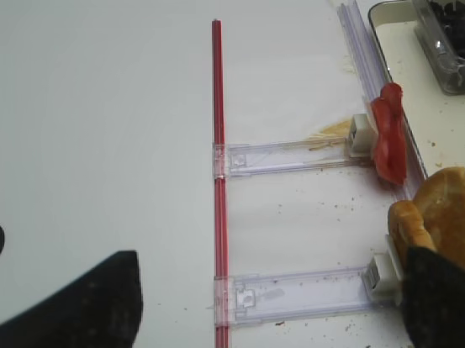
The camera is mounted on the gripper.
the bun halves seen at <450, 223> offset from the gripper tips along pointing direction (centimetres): 15
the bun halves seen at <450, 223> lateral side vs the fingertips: right
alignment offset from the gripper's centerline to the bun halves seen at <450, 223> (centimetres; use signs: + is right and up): 12, -6
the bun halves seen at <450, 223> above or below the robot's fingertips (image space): above
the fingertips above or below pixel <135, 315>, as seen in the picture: above
